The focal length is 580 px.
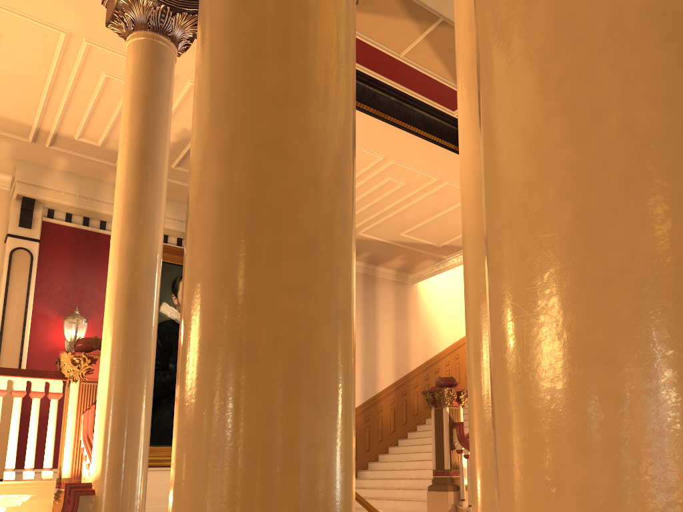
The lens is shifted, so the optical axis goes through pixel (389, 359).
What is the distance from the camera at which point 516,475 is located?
459 millimetres

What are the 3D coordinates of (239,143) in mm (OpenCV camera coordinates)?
(-283, -407, 1092)

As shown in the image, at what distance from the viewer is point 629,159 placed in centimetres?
40

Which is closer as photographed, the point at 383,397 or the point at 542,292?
the point at 542,292

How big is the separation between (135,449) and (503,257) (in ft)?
12.6

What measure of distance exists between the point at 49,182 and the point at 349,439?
28.4 ft

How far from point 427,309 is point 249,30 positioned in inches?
466

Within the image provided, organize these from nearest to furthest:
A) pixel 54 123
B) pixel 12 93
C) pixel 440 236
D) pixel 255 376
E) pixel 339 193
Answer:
1. pixel 255 376
2. pixel 339 193
3. pixel 12 93
4. pixel 54 123
5. pixel 440 236

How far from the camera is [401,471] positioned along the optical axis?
32.9 ft

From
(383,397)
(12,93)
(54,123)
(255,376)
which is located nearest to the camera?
(255,376)

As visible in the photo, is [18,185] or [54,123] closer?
[54,123]

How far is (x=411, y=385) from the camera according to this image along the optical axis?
1226 centimetres

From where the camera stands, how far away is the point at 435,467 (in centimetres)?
744

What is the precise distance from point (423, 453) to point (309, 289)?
9548 mm

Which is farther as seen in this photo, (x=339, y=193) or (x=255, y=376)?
(x=339, y=193)

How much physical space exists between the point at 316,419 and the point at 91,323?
8.45m

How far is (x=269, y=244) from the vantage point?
1054 millimetres

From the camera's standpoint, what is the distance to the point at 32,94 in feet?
21.2

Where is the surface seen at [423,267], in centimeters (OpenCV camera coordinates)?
(75, -194, 1227)

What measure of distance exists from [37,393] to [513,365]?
5.16 meters

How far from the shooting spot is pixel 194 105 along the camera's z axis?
3.98 feet

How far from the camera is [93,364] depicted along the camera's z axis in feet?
16.1

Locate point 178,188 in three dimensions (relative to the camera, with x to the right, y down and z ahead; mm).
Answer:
(-3145, -2547, 8638)
